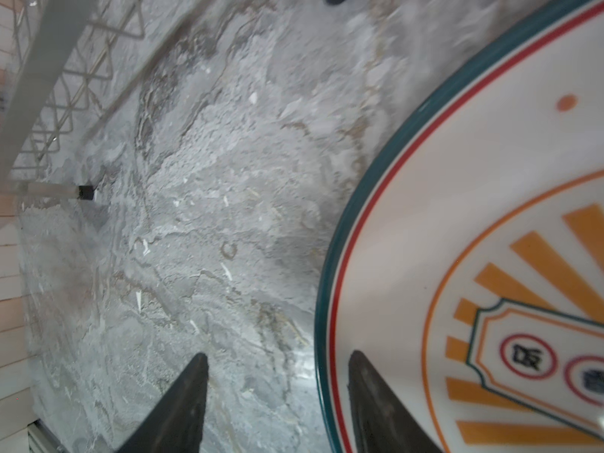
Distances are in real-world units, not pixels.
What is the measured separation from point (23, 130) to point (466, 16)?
9.35 inches

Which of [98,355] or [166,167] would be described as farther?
[98,355]

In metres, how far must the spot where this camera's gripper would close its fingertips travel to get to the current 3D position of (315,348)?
0.031

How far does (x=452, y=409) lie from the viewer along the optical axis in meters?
0.096

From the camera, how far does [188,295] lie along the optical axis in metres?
0.186

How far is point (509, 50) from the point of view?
0.078 m

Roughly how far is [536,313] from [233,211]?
0.460ft

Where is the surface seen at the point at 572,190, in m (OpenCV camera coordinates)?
(0.074, -0.009, 0.078)

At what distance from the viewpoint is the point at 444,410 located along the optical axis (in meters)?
0.098

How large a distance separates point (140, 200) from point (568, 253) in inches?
10.24

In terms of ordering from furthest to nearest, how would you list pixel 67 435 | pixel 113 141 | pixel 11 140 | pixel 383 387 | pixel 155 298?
1. pixel 67 435
2. pixel 113 141
3. pixel 155 298
4. pixel 11 140
5. pixel 383 387

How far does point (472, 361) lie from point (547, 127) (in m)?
0.072

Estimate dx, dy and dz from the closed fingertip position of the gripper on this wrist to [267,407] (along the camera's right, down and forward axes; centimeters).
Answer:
(-1.4, 5.2, 5.6)

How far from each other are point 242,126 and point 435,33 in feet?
0.327

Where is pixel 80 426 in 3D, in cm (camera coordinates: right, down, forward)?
(-31.6, 26.6, 33.5)

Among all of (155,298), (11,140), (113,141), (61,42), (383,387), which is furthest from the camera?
(113,141)

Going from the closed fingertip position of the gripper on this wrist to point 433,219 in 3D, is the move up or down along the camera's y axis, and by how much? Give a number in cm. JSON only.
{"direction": "up", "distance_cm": 5.2}

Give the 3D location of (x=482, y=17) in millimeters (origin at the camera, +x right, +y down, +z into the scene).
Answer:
(60, -66, 91)

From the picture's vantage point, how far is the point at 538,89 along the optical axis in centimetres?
7.7

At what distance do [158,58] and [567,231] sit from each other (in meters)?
0.251

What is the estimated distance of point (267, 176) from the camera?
0.142 metres

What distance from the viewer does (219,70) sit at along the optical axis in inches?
6.10

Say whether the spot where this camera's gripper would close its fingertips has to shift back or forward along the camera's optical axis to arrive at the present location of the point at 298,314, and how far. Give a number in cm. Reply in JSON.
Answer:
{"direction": "forward", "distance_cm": 4.1}

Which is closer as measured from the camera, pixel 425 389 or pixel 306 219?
pixel 425 389

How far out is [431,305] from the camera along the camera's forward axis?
9.7 centimetres

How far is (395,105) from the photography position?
4.18 inches

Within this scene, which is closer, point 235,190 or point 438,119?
point 438,119
